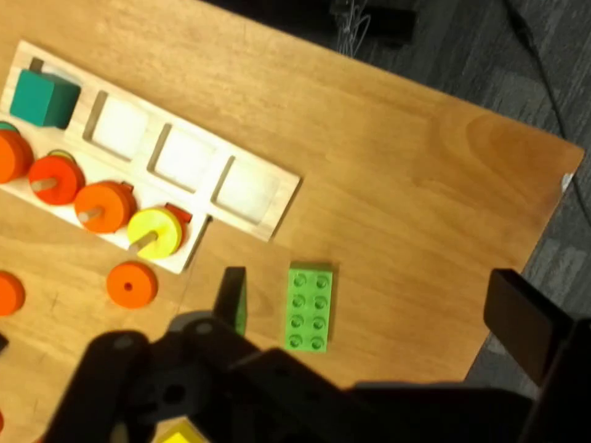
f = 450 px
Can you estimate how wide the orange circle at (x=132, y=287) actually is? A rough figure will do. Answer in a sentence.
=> The true width of the orange circle at (x=132, y=287) is 39 mm.
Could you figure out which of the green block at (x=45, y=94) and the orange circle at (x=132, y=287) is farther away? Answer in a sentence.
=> Of the green block at (x=45, y=94) and the orange circle at (x=132, y=287), the more remote from the camera is the orange circle.
